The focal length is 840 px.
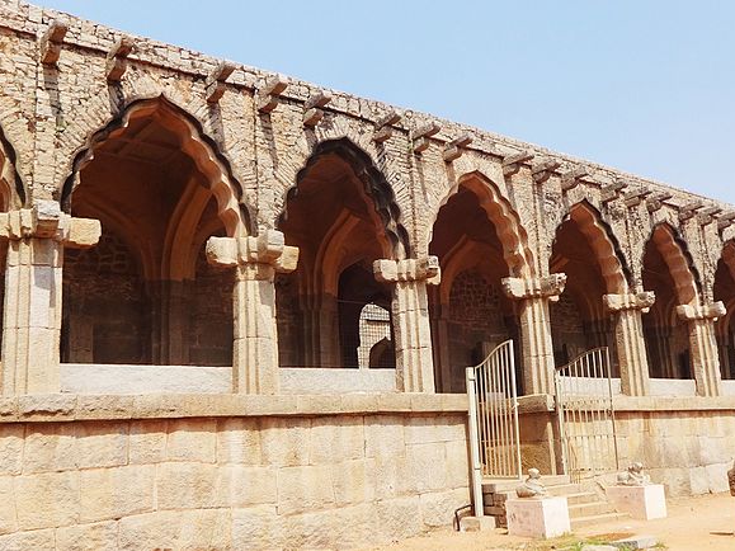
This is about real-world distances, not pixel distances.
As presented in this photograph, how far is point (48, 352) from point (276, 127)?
3.74 meters

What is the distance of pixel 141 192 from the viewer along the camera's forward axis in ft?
43.1

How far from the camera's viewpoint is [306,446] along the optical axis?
8.85m

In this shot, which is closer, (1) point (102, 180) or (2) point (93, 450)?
(2) point (93, 450)

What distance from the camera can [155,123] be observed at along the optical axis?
1150 centimetres

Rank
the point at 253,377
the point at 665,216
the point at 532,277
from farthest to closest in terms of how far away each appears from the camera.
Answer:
the point at 665,216, the point at 532,277, the point at 253,377

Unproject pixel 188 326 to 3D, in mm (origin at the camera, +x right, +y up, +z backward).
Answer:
(-2822, -812, -13351)

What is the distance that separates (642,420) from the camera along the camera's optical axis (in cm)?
1249

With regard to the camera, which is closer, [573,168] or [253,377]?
[253,377]

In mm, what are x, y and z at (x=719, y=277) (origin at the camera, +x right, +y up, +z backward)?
(8484, -46, -19826)

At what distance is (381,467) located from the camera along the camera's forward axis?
9.41 m

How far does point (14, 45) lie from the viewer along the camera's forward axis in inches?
329

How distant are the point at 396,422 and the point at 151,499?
9.86 feet

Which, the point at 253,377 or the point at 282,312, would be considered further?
the point at 282,312

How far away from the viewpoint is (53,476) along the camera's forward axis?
735 centimetres

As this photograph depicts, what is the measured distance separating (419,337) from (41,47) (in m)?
5.34

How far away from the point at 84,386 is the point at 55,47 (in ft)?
11.0

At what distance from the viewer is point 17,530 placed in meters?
7.13

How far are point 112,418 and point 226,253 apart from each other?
2.32 m

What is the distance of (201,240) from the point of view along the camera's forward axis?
13.5 meters

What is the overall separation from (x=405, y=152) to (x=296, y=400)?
402 cm

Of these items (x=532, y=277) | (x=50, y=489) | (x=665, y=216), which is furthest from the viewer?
(x=665, y=216)

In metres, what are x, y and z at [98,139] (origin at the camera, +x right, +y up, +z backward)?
(-2.75, 1.40, -8.69)
